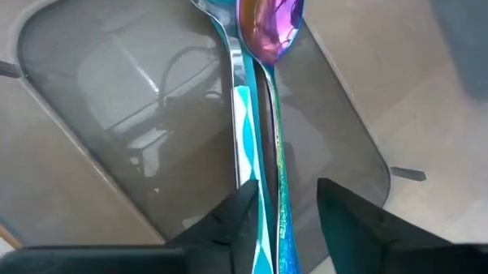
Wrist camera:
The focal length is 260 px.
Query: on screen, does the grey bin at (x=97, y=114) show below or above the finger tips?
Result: above
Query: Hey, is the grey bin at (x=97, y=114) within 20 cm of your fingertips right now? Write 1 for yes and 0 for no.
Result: 1
